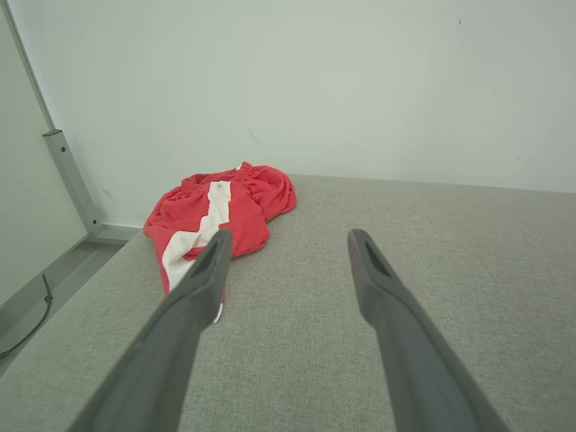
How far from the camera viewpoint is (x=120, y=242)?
822 millimetres

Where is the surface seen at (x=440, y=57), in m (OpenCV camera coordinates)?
(0.283, -0.294, 0.532)

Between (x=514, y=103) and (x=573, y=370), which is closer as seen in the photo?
(x=573, y=370)

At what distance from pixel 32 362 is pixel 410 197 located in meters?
0.46

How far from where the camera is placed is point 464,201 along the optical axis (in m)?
0.41

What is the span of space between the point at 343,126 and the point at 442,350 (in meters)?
0.61

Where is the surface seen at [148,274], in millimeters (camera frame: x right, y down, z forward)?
(-150, 63, 315)

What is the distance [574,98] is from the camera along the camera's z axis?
1.728ft

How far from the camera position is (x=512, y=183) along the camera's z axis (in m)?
0.63

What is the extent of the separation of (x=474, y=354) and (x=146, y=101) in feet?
2.45

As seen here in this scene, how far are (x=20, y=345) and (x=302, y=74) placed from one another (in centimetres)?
84.0

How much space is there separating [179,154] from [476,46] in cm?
66.6

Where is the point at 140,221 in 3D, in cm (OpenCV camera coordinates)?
(-43.8, 1.7, 86.0)

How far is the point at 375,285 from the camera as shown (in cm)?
7.8

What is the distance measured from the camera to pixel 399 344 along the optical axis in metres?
0.07

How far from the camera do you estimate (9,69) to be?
590 mm

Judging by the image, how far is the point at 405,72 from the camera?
0.56m

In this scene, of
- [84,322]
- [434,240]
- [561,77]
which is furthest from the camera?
[561,77]

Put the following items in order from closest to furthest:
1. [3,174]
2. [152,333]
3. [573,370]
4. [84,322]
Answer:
[152,333] < [573,370] < [84,322] < [3,174]

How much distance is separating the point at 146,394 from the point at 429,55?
2.132 feet

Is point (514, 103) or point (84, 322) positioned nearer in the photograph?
point (84, 322)

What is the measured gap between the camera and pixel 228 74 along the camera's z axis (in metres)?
0.61

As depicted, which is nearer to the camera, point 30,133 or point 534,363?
point 534,363
